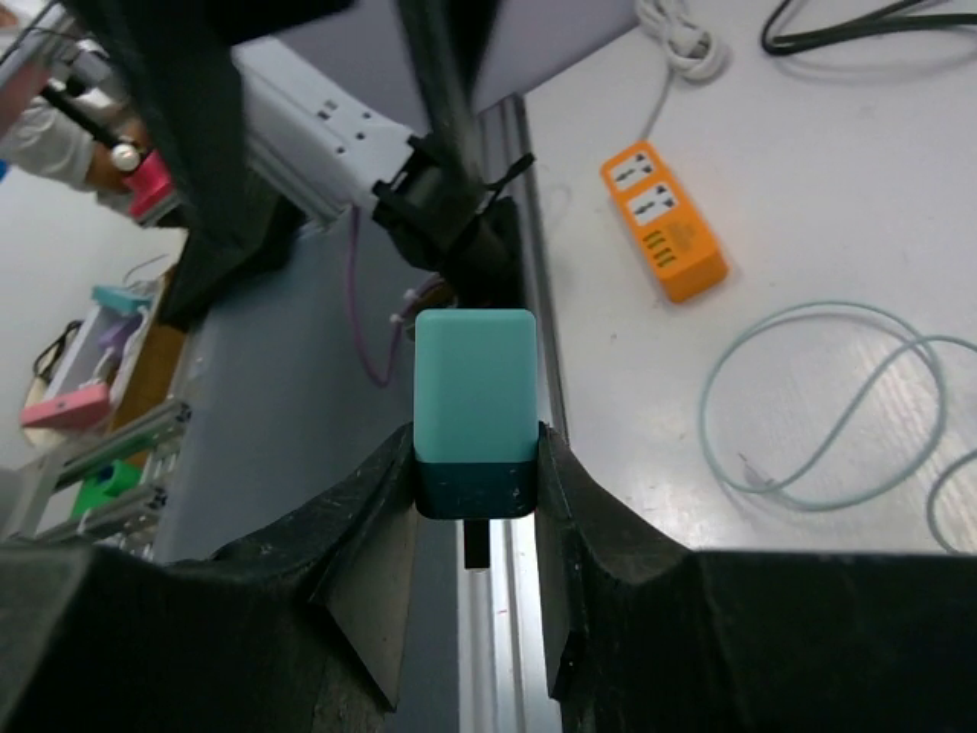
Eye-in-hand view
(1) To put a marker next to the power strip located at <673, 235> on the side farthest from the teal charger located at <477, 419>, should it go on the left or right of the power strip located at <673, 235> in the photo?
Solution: right
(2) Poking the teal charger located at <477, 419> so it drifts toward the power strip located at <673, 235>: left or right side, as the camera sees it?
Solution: left
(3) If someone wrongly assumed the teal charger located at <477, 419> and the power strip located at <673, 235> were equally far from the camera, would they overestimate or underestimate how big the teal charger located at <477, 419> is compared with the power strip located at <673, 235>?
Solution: overestimate
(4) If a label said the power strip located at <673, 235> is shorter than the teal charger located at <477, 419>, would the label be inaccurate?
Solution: yes
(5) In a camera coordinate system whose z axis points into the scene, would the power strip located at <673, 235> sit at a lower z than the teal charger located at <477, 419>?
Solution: no
